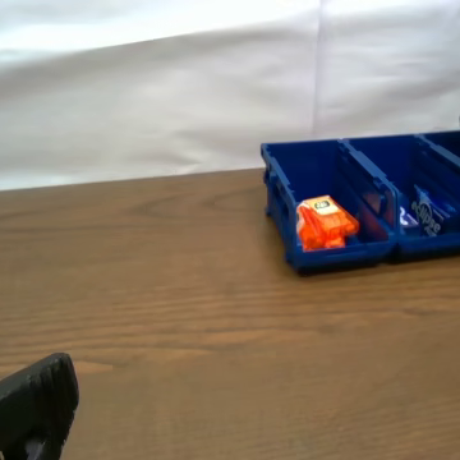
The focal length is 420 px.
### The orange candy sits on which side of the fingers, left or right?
right

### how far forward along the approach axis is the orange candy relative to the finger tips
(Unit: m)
0.299

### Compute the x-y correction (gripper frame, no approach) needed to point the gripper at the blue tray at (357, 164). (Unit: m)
right by 0.072; down by 0.058

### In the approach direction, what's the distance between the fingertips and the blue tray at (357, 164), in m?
0.357

